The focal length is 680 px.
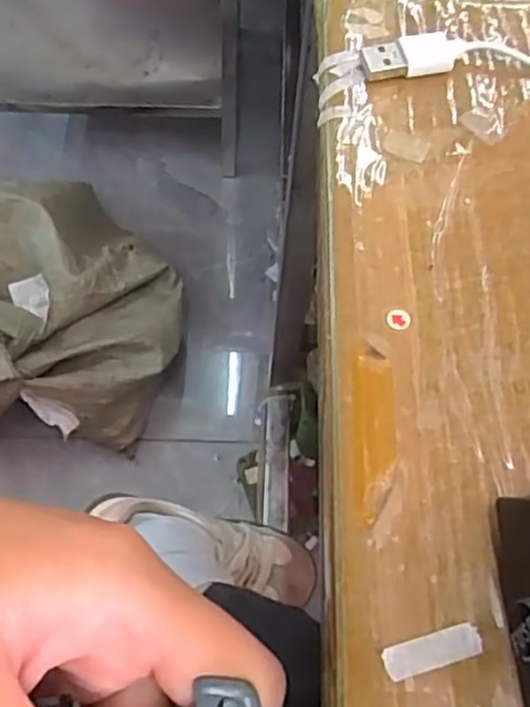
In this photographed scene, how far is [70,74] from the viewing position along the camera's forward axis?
117.7cm

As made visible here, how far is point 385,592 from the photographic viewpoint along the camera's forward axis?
0.508 feet

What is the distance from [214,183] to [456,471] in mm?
1106

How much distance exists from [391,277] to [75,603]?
0.112 m

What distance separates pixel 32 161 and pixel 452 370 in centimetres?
123.4

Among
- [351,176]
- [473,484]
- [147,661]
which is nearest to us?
[147,661]

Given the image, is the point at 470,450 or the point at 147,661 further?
the point at 470,450

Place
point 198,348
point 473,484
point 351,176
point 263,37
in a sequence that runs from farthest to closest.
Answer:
point 263,37 → point 198,348 → point 351,176 → point 473,484

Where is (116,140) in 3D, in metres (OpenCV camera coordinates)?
(-0.279, -0.400, 1.241)

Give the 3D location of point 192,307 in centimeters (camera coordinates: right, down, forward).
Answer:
(-11.9, -7.7, 112.0)

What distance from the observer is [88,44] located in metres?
1.146

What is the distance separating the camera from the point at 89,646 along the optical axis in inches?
5.25

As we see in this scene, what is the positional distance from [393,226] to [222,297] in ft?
3.072

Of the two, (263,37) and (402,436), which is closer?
(402,436)

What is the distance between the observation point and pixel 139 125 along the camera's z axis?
1.255 m

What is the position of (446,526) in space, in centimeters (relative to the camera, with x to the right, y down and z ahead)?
(4.0, 3.8, 16.1)

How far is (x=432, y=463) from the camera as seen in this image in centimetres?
16.7

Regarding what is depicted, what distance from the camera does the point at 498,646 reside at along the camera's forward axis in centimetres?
15.2

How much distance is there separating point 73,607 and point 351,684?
6.0 cm

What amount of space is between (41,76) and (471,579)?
1.265 meters

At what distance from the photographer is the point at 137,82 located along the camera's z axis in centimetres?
118.0

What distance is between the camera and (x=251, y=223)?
46.40 inches
